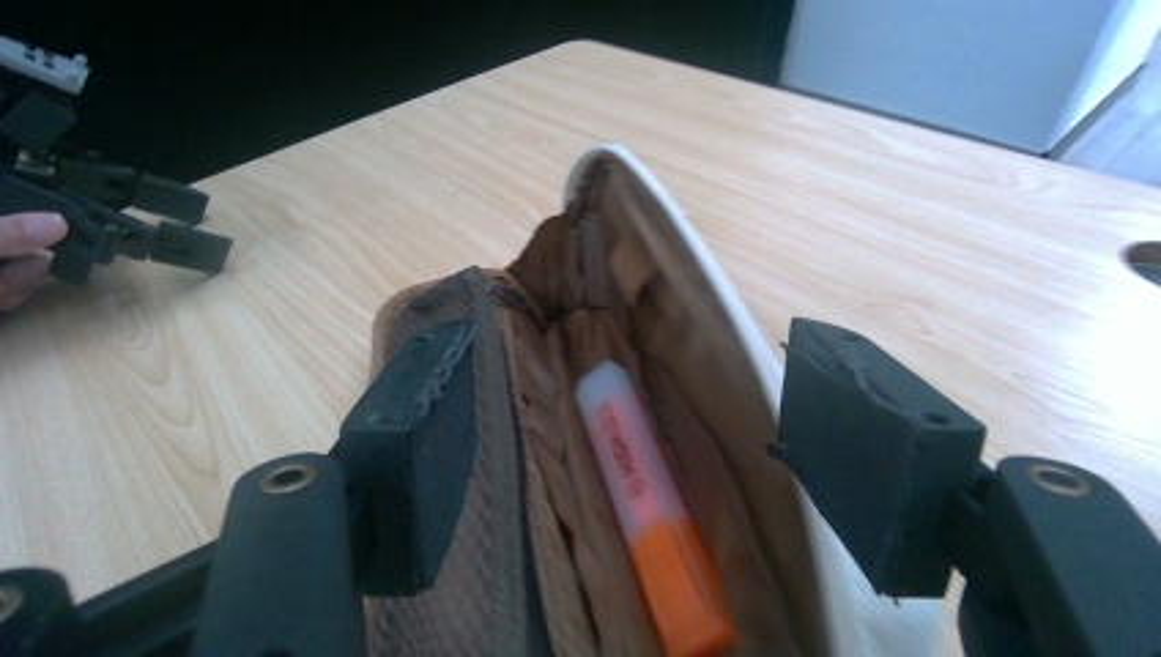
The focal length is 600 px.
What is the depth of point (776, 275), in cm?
32.8
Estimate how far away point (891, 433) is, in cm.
7.2
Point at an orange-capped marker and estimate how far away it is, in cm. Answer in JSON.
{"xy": [644, 505], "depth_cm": 20.4}
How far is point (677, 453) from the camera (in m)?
0.207
